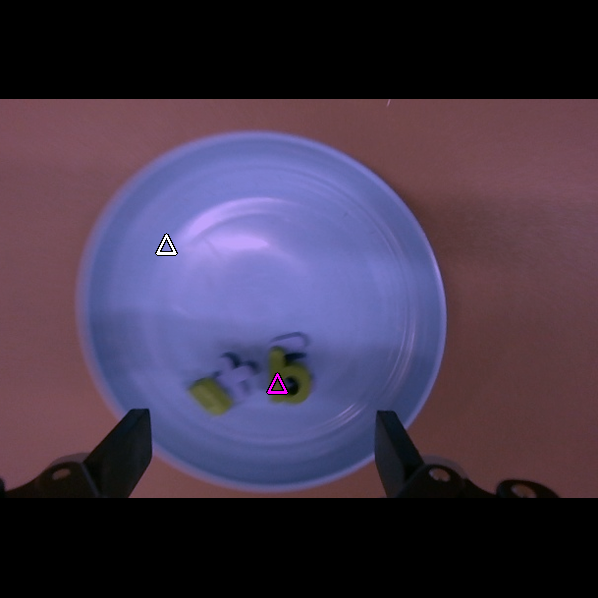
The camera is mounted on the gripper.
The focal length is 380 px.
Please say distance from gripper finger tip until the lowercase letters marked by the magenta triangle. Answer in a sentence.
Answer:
I'd put it at 5.3cm.
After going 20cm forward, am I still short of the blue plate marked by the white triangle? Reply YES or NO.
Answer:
NO
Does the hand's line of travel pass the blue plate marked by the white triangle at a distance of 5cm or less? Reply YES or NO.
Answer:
NO
